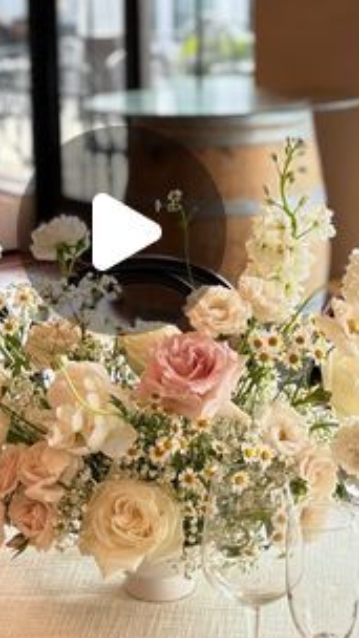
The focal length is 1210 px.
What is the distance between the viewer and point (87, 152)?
5.67m

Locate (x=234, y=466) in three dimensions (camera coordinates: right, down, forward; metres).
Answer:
(0.05, 0.14, 1.21)

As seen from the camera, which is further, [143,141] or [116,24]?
[116,24]

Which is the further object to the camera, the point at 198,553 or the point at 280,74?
the point at 280,74

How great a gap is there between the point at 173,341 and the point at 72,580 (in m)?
0.41

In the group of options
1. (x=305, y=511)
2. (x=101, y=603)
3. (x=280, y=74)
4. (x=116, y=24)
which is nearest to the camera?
(x=305, y=511)

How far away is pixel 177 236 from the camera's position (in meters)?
3.54

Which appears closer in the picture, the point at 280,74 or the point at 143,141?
the point at 143,141

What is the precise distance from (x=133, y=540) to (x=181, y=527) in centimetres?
7

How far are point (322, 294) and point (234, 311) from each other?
2.48 metres

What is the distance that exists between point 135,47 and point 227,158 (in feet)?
7.47

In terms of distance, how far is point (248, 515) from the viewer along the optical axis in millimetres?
1187

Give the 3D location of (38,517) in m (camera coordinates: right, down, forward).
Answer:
(-0.15, 0.20, 1.27)

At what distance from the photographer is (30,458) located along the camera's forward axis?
1.27 meters

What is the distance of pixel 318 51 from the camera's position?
431 centimetres

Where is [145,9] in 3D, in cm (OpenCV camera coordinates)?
(-16, -146, 565)

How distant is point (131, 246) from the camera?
4.63 feet

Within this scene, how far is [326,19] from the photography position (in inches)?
168

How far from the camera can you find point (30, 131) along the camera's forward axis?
21.8 ft

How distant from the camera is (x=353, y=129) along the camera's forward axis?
167 inches

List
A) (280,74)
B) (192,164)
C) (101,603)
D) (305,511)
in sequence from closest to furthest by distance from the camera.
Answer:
(305,511) < (101,603) < (192,164) < (280,74)

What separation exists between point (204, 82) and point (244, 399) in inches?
137

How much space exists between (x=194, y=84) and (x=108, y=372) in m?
3.38
